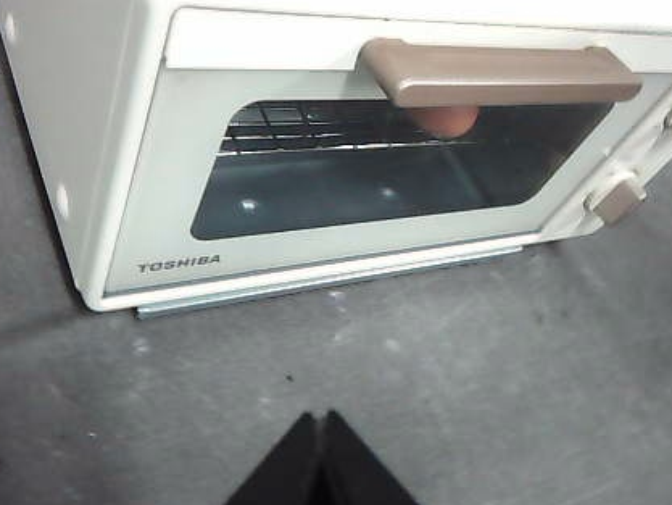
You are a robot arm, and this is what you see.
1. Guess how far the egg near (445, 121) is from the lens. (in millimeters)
345
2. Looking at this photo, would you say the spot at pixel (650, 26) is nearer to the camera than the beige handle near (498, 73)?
No
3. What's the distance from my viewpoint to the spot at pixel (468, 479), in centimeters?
39.5
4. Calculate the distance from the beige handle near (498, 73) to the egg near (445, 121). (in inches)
2.4
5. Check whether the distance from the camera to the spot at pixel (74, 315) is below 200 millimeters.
No
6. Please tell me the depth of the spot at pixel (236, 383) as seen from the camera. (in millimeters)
380
